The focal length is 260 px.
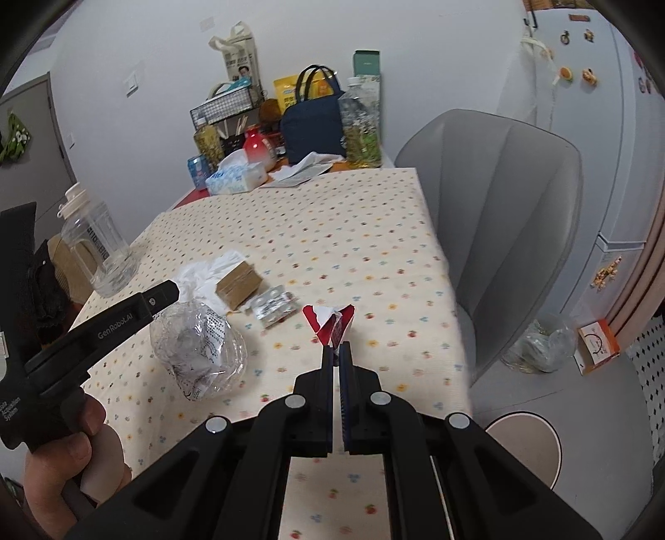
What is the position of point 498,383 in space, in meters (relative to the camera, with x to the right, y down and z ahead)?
(0.659, 0.392, 0.799)

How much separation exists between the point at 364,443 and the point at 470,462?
3.1cm

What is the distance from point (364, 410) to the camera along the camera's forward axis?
7.3 centimetres

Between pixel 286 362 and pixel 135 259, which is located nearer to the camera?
pixel 286 362

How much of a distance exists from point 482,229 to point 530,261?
0.17 meters

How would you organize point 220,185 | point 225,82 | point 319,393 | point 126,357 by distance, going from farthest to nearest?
point 225,82 > point 220,185 > point 126,357 > point 319,393

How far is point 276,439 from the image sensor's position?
56 mm

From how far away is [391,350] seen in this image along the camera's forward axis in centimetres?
21.6

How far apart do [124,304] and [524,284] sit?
0.51 metres

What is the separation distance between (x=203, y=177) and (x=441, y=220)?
2.282 ft

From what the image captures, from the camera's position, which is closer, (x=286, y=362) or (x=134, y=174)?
(x=286, y=362)

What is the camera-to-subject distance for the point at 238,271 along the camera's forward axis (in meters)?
0.27

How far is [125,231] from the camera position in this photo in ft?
3.90

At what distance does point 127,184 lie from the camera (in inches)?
38.68

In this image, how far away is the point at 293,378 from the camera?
21.1cm

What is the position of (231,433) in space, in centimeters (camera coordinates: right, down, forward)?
(-2.8, 4.2, 5.9)

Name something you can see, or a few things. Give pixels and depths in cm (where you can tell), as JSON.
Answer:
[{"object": "blister pack", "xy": [274, 308], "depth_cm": 24.3}, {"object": "grey chair", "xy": [499, 233], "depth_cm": 43.4}, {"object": "clear bag", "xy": [536, 345]}]

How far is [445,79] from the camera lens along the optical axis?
2.161ft
